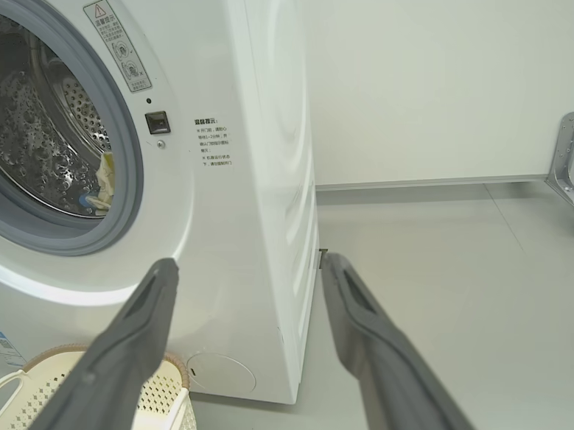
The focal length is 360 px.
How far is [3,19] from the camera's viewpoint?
435 mm

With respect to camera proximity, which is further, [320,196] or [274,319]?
[320,196]

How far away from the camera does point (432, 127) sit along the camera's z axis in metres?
0.88

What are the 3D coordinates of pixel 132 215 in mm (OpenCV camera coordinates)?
(-186, 1, 417)

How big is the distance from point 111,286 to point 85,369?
47.3 cm

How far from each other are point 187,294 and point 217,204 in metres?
0.14

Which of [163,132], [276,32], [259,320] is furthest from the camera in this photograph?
[259,320]

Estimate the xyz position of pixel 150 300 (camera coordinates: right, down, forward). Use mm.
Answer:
(-33, 21, 83)

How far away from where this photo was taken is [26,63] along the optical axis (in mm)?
506

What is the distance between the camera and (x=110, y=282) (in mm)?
479

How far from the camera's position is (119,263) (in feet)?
1.51

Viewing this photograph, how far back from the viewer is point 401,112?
0.87m

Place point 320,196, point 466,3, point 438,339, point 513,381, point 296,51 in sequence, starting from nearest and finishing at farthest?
point 296,51 → point 513,381 → point 438,339 → point 466,3 → point 320,196

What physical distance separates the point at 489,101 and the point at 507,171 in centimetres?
19.7

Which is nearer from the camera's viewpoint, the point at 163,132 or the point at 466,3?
the point at 163,132

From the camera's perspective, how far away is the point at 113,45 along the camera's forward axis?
313 millimetres

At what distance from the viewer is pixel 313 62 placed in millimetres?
817

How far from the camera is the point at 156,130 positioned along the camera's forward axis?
35.1cm

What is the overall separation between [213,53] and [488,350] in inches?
24.74

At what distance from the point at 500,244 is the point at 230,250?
2.343 ft

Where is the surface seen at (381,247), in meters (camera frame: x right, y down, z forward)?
(0.224, 0.078, 0.890)

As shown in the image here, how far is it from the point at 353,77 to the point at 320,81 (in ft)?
0.23

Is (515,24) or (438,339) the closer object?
(438,339)
